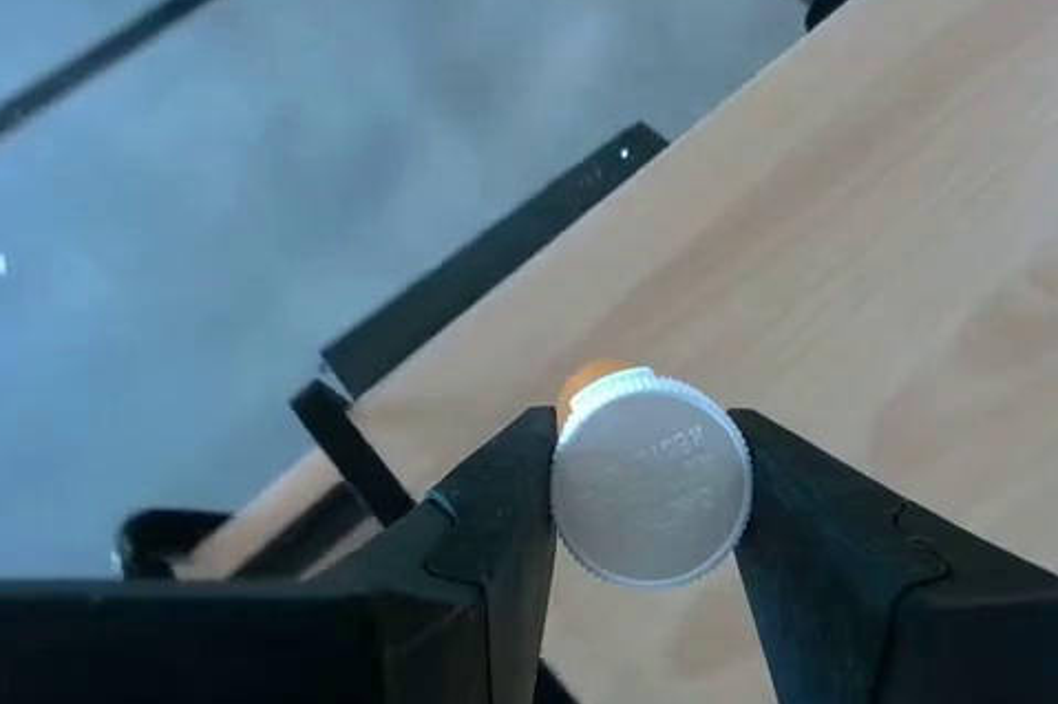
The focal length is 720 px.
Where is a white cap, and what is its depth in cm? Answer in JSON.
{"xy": [650, 491], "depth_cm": 9.1}
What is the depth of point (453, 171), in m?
1.363
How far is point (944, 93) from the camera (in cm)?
26.9
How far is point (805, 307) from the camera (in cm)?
24.3
